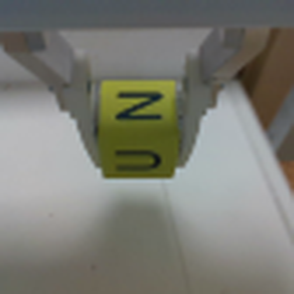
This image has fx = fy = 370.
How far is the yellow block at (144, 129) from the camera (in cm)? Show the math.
Real size ≈ 3.7 cm
Edge pixels: (99, 129), (176, 129)
Apparent size = 176 - 99 = 77 px
Depth = focal length × real size / apparent size = 370 × 3.7 / 77 = 17.8 cm
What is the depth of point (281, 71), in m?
0.30
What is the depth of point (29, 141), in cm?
25.0
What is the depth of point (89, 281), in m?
0.20
